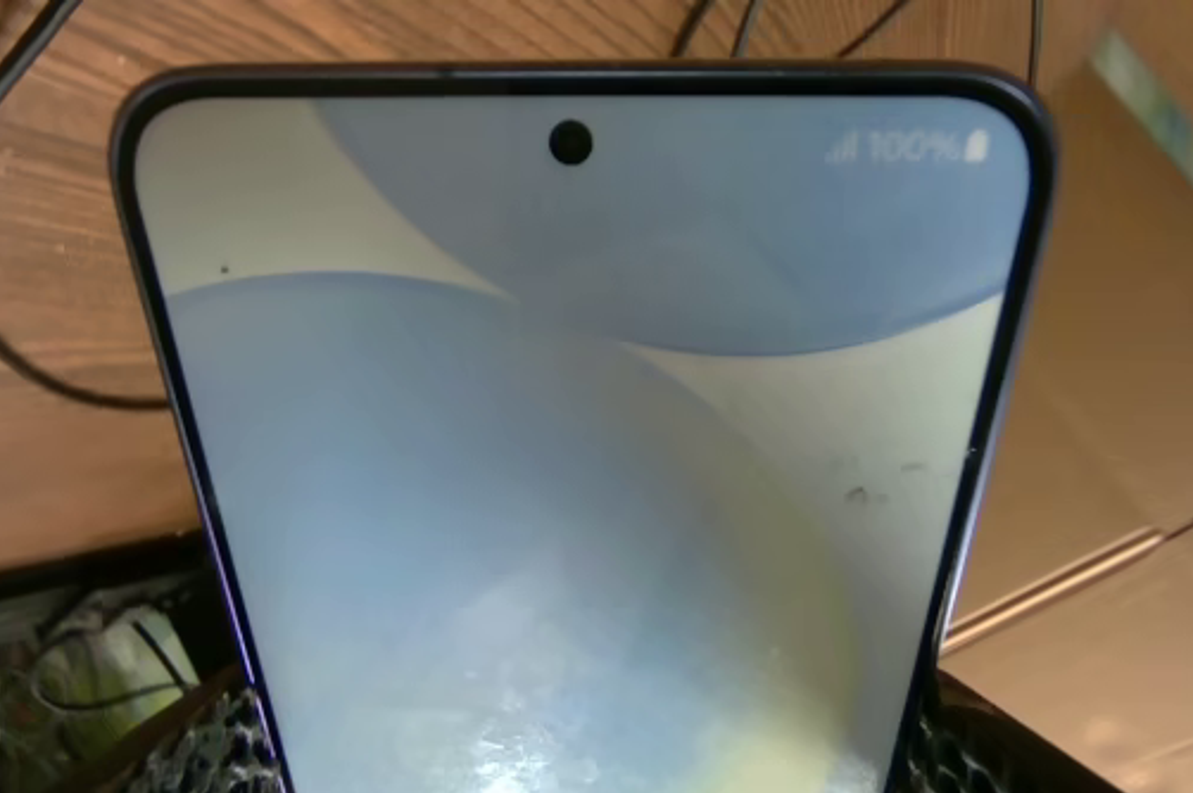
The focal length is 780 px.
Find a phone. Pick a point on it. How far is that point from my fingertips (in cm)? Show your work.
Where the fingertips would meet: pixel (591, 701), depth ≈ 9.5 cm
Phone: pixel (588, 309), depth ≈ 6.6 cm
Ahead = object depth − fingertip depth = 6.6 − 9.5 = -2.9 cm
Right of the fingertips ≈ 0.0 cm
Down from the fingertips ≈ -4.4 cm
Distance = √(ahead² + right² + down²) = √((-2.9)² + 0.0² + (-4.4)²) = 5.3 cm
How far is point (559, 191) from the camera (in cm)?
6.2
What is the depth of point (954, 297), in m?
0.063
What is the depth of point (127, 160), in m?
0.064
